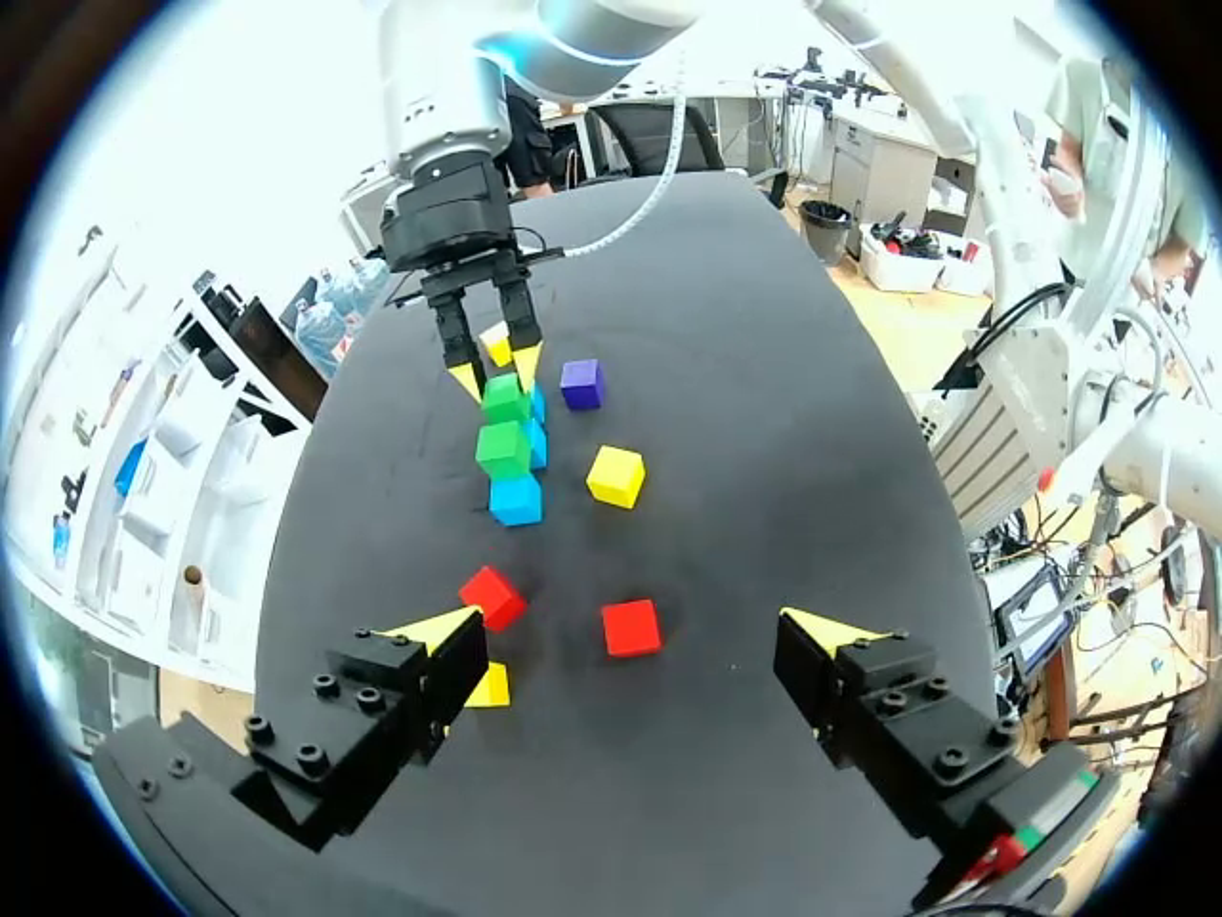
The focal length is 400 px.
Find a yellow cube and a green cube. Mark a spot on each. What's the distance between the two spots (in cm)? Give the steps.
Yellow cube: at (617, 476), depth: about 27.7 cm
Green cube: at (503, 447), depth: about 26.7 cm
Offset across the image: about 8.1 cm
Depth offset = 27.7 - 26.7 = 1.0 cm
Straight-line distance = sqrt(offset across the image^2 + depth offset^2) = sqrt(8.1^2 + 1.0^2) = 8.2 cm
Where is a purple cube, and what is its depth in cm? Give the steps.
Position in the image: (583, 373)
Edge pixels: (583, 360), (583, 409)
Size in the image = 409 - 360 = 49 px
Real size: about 4.3 cm
Depth = focal length * real size / size in the image = 400 * 4.3 / 49 = 35.1 cm
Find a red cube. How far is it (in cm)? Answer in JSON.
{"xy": [631, 625], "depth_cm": 22.4}
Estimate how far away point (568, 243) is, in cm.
52.2
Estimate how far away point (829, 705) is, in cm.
6.8
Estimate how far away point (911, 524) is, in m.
0.252
